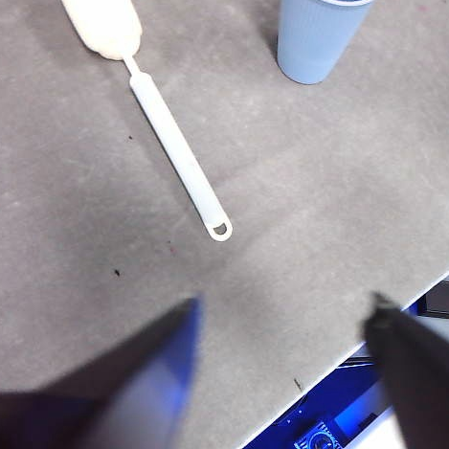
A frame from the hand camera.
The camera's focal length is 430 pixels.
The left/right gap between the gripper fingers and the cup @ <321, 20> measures 2.8 centimetres right.
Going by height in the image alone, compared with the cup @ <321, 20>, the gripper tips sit lower.
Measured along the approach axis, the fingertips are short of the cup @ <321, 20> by 26.1 centimetres.
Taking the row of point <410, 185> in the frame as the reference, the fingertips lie below it.
